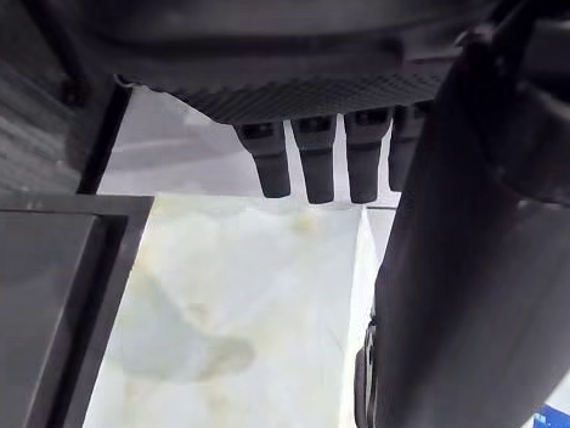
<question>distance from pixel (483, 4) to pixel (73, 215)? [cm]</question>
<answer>30.2 centimeters</answer>
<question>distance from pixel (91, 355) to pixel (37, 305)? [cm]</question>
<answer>5.6 centimeters</answer>
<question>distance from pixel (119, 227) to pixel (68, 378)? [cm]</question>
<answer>9.9 centimeters</answer>
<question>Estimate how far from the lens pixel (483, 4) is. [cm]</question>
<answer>4.3 centimeters</answer>
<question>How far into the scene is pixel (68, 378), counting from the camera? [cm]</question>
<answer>24.0 centimeters</answer>
